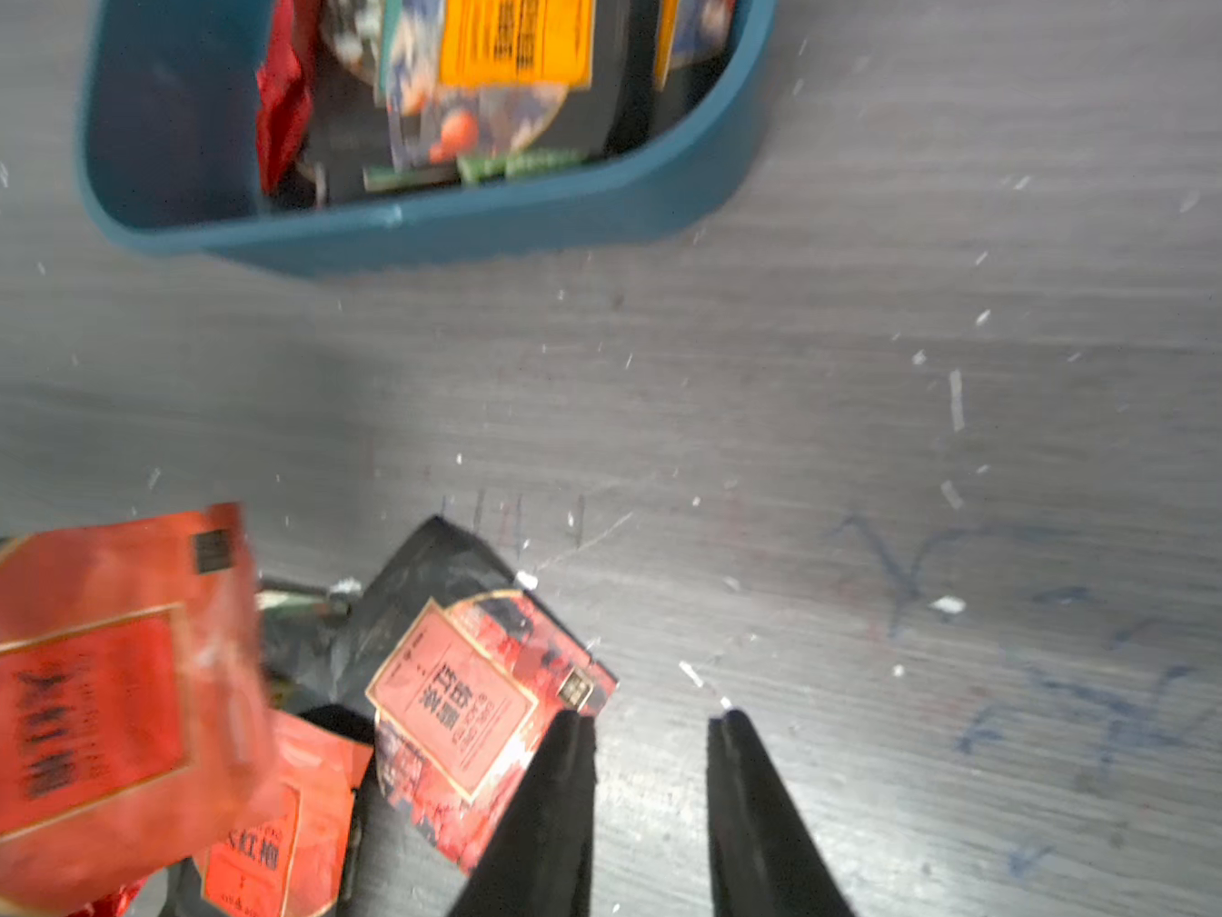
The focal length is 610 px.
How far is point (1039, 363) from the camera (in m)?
0.18
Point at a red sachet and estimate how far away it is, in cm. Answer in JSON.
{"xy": [290, 64], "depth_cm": 21.4}
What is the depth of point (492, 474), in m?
0.23
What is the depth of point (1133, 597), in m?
0.17
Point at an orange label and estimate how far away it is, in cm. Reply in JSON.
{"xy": [453, 701], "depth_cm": 20.7}
